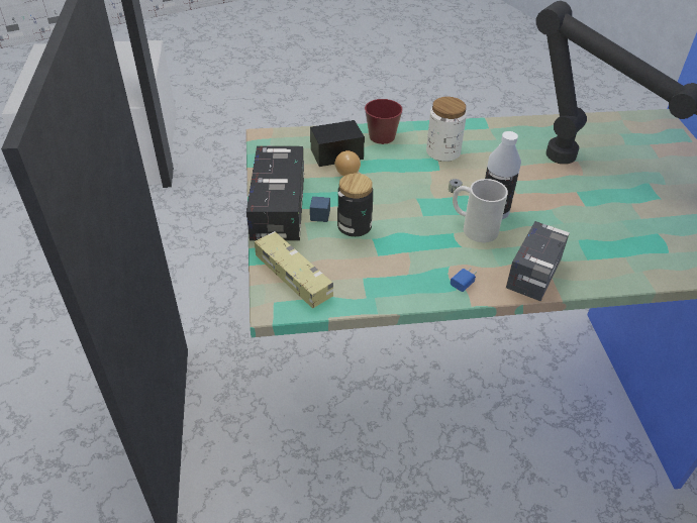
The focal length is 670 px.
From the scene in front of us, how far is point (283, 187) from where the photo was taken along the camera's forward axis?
135.4 centimetres

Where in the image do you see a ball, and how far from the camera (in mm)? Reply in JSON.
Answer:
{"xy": [347, 163], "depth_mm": 1468}

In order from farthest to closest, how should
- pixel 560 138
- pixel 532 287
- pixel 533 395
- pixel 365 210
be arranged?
1. pixel 533 395
2. pixel 560 138
3. pixel 365 210
4. pixel 532 287

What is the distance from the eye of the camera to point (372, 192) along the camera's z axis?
131.2 centimetres

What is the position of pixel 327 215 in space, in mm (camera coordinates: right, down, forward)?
(-42, -94, 1381)

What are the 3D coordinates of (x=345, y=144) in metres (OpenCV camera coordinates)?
(-0.006, -0.263, 1.514)

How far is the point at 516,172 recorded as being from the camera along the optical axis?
133.1 centimetres

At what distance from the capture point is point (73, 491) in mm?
1848

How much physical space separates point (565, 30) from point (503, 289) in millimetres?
572

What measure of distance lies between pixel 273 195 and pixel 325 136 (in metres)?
0.251

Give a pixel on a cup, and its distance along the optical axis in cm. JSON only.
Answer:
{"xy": [383, 126], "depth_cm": 156.0}

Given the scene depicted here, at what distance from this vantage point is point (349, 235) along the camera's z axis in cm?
135.5

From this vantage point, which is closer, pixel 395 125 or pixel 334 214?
pixel 334 214

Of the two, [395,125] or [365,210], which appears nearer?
[365,210]

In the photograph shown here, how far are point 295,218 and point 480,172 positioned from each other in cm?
47.6

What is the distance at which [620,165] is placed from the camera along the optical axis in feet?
5.114

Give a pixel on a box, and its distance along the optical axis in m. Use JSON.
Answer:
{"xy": [294, 270], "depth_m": 1.239}

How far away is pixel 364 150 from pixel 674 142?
0.768m

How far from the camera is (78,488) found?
73.02 inches

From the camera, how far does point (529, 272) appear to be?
47.62 inches
